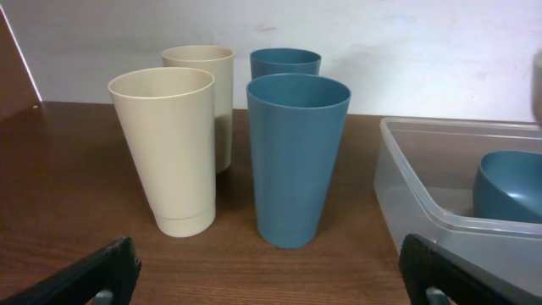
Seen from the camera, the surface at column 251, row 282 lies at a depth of 26.2 cm.
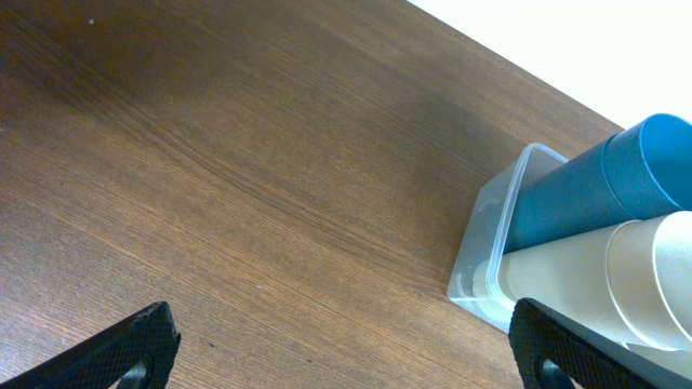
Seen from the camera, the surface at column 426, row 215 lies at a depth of 42.3 cm.
